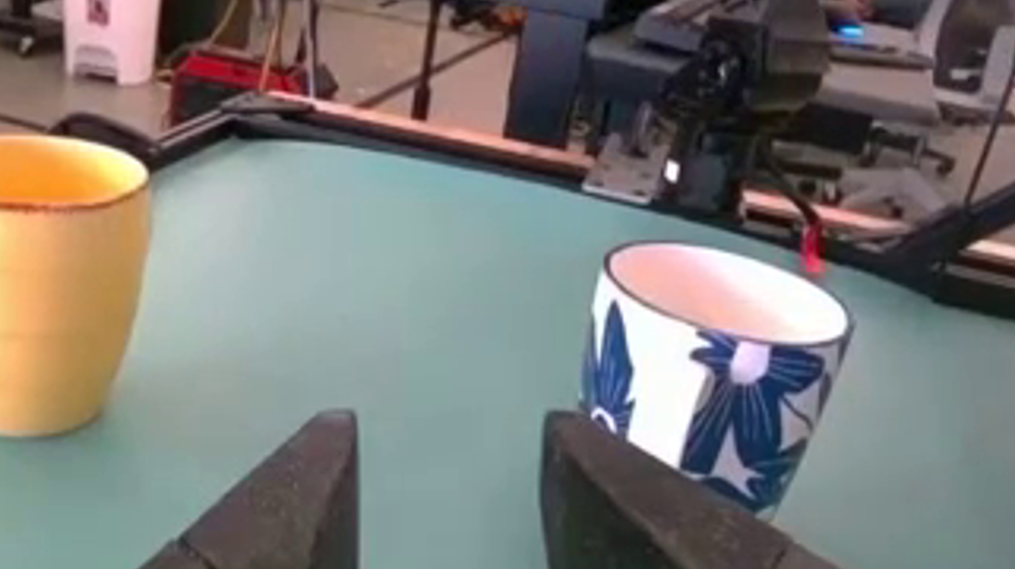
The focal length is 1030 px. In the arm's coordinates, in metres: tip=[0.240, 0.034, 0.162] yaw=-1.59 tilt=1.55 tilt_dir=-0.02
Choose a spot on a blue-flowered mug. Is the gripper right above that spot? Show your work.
Blue-flowered mug: at (716, 368)
Going straight down, the gripper lands: below the image
Error right in the image ≈ 0.107 m
Error up in the image ≈ 0.186 m
Image right, in the arm's axes = (cos(yaw), sin(yaw)) = (cos(-1.59), sin(-1.59)) = (-0.019, -1.000)
Image up, in the arm's axes = (-sin(yaw), cos(yaw)) = (1.000, -0.019)
Move = error right × image right + error up × image up = 0.107 × (-0.019, -1.000) + 0.186 × (1.000, -0.019) = (0.184, -0.111) m
New position = tip + move = (0.240, 0.034) + (0.184, -0.111) = (0.424, -0.077) m
Distance to move = √(0.184² + (-0.111)²) = 0.215 m
Lined up (within 0.02 m)? 0.215 ≥ 0.02, so no
